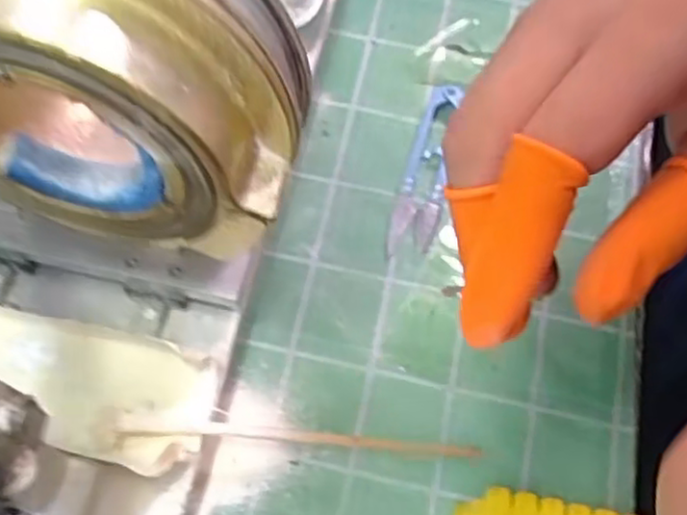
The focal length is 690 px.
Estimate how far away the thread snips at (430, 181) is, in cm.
36.0
